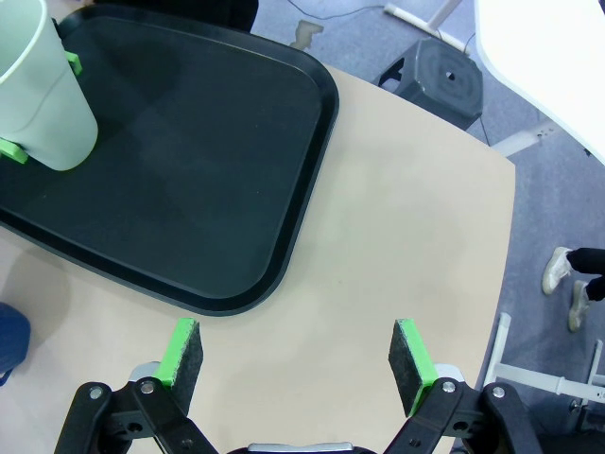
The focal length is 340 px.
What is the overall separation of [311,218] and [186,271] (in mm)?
121

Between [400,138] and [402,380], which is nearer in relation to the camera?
[402,380]

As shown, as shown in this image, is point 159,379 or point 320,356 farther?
point 320,356

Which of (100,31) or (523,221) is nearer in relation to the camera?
(100,31)

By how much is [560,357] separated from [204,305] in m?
1.870

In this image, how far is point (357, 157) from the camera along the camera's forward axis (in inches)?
12.85

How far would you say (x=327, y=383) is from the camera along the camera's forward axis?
0.972 ft

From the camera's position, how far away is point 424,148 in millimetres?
345

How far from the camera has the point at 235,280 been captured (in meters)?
0.286

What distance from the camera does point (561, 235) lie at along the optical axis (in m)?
1.417

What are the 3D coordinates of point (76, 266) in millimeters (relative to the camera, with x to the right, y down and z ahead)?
(-204, 27, 258)

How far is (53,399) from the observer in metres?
0.236

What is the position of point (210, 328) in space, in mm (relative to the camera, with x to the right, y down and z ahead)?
(-80, 79, 280)

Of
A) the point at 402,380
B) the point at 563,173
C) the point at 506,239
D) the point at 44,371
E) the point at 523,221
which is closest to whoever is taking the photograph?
the point at 402,380

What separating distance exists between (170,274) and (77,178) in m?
0.130

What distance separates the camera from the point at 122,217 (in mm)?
271

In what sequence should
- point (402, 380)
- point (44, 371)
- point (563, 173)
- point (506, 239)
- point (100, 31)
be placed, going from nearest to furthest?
point (402, 380)
point (44, 371)
point (100, 31)
point (506, 239)
point (563, 173)

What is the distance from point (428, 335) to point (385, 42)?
143.9cm

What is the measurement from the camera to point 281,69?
317 millimetres

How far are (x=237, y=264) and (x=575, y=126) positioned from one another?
1.891ft

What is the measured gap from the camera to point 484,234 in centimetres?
35.0

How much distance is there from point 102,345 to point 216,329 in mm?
107

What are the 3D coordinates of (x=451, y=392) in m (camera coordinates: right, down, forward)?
(0.041, 0.043, 0.082)
